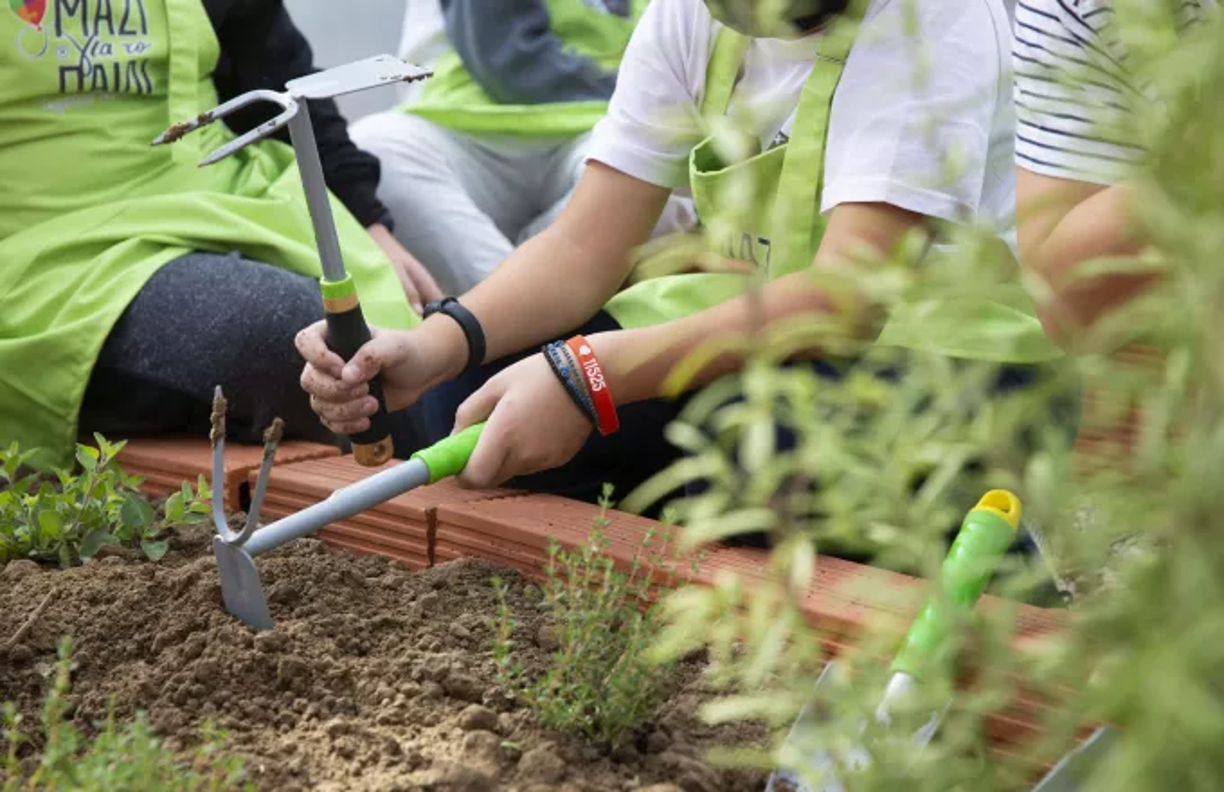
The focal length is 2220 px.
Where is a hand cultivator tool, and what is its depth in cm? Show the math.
Position in the image: (319, 204)
Edges: (294, 81), (373, 463)
Apparent size = √((373 - 294)² + (463 - 81)²) = 390 px
Actual size ≈ 31.0 cm
Distance from the camera = focal length × actual size / apparent size = 2220 × 31.0 / 390 = 176.5 cm
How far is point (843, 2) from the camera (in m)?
1.768
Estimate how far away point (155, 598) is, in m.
1.708
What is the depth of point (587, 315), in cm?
205.3
